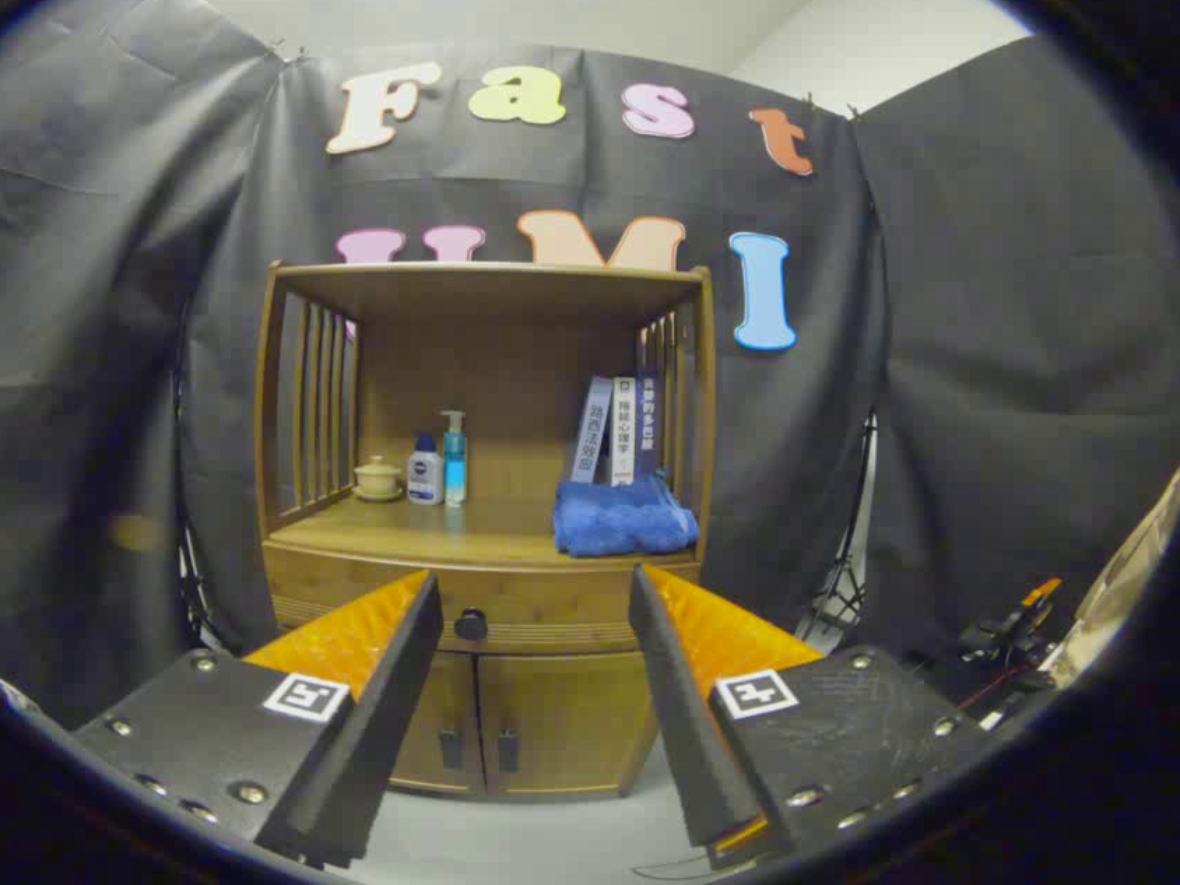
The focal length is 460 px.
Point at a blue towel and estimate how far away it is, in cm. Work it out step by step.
Pixel: (610, 519)
Opposite edges: (552, 520), (691, 512)
Size in the image = √((691 − 552)² + (520 − 512)²) = 139 px
Actual size ≈ 16.7 cm
Depth = focal length × actual size / size in the image = 460 × 16.7 / 139 = 55.3 cm
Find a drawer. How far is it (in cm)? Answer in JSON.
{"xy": [554, 610], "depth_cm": 48.4}
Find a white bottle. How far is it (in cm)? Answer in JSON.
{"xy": [424, 463], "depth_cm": 76.1}
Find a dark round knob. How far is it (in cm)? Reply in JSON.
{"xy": [473, 628], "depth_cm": 44.3}
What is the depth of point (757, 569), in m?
0.958
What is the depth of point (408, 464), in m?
0.766
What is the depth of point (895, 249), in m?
0.915
